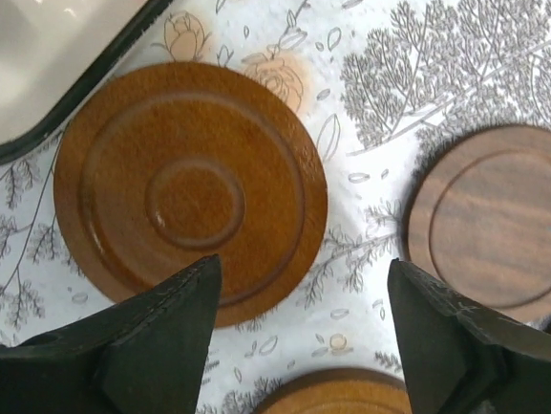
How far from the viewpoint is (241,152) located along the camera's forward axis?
6.61 inches

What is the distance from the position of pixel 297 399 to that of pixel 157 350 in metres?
0.116

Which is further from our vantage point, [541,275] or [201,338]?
[541,275]

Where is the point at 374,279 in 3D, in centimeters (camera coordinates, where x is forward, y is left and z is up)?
(18.1, -4.5, -3.3)

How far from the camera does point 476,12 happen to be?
0.525 feet

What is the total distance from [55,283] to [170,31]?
0.395 ft

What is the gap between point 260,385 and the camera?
194 millimetres

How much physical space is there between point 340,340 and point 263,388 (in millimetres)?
44

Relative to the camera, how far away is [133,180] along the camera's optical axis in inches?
6.80

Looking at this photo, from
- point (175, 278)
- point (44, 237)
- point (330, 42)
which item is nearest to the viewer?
point (175, 278)

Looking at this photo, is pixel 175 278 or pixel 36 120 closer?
pixel 175 278

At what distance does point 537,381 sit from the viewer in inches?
2.14

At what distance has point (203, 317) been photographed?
0.420ft

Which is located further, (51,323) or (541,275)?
(51,323)

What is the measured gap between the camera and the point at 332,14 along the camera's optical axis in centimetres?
16.4

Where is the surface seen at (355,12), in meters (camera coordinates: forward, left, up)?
(0.163, -0.032, 0.077)

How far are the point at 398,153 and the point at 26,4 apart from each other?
15.8cm

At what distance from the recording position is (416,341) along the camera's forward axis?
112 millimetres

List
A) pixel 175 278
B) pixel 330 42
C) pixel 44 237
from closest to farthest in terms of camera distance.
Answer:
pixel 175 278 < pixel 330 42 < pixel 44 237

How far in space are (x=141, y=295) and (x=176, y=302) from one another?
10 mm

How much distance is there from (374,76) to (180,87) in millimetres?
77

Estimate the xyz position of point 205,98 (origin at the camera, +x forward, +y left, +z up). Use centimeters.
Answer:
(16.4, 2.7, 4.2)

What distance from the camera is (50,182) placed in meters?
0.182
